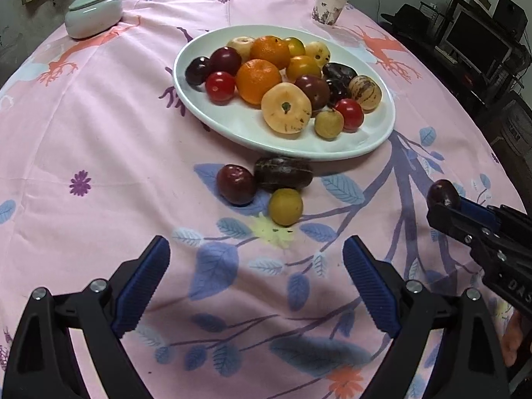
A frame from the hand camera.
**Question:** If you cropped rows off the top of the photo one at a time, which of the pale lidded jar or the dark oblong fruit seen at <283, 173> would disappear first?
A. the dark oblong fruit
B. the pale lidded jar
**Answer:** B. the pale lidded jar

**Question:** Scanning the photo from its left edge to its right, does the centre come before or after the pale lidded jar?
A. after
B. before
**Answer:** A. after

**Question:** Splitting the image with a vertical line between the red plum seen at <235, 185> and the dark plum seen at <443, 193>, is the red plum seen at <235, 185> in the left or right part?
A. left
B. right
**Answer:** A. left

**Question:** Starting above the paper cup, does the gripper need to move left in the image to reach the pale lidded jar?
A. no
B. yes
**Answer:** B. yes

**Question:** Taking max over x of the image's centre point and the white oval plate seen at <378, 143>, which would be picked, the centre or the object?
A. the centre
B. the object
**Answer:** B. the object

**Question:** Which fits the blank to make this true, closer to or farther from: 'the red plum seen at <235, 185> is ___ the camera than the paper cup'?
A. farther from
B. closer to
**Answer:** B. closer to

